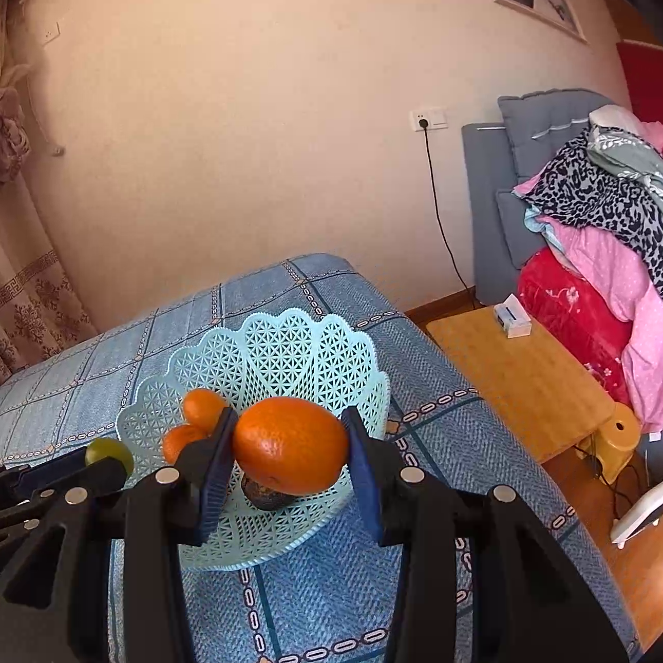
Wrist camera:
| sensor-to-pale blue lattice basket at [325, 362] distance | 25 centimeters |
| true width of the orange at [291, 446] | 4 centimeters |
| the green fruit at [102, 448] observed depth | 14 centimeters |
